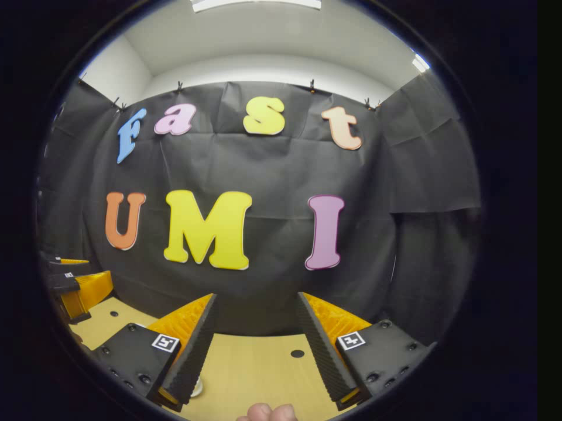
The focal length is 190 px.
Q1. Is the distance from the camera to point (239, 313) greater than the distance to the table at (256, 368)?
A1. Yes

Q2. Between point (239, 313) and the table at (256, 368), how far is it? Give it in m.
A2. Roughly 0.300 meters

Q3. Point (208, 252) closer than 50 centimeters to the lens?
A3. No

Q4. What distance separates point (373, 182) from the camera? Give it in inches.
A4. Roughly 35.8 inches

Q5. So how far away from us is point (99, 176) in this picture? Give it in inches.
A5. Roughly 28.6 inches

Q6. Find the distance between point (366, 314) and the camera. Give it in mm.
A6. Roughly 806 millimeters

